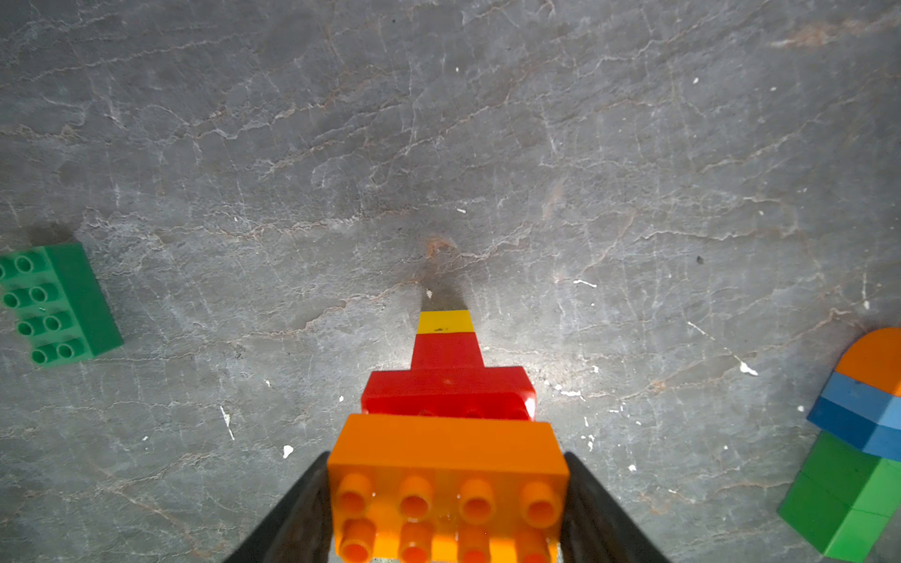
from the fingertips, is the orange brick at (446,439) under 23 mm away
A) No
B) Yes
B
